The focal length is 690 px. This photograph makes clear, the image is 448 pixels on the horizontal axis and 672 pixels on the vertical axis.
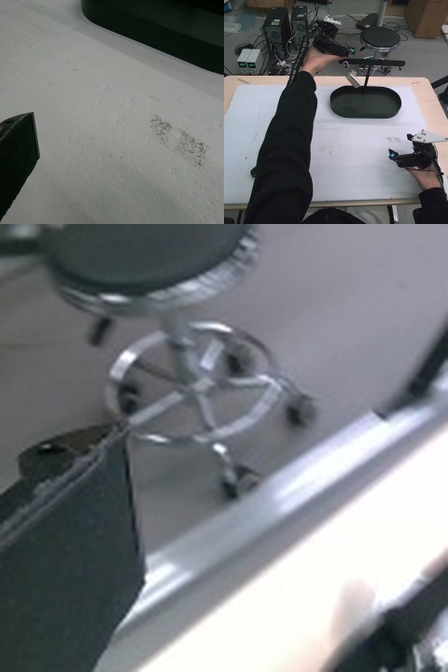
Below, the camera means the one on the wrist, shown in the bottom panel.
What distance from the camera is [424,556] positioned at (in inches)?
15.70

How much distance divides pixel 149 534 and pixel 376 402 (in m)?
0.512

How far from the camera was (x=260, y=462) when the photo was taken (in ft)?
4.275

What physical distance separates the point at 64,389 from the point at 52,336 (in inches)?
7.94

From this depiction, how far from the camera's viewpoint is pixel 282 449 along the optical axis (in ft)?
4.320

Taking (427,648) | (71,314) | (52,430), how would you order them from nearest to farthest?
1. (427,648)
2. (52,430)
3. (71,314)

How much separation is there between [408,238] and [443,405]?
679 mm

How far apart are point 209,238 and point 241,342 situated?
0.356 m

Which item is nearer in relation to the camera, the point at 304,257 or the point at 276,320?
the point at 276,320

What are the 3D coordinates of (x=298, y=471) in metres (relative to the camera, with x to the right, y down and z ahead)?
(0.136, 0.042, 1.237)

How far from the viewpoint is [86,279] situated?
38.86 inches

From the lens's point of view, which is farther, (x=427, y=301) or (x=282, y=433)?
(x=427, y=301)

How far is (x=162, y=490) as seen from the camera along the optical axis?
128.7cm

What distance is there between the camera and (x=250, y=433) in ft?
4.446

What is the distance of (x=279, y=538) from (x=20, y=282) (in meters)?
1.051

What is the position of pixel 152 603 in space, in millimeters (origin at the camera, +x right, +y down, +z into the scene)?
(-101, 237, 1102)

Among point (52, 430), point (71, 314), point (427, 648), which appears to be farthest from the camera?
point (71, 314)

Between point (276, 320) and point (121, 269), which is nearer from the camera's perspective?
point (121, 269)

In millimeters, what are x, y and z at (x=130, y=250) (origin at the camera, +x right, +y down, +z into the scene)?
(-127, -282, 1018)

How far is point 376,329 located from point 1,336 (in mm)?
852

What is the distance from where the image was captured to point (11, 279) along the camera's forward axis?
184.4 cm

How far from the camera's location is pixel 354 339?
1.512 metres

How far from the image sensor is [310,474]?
1227 millimetres
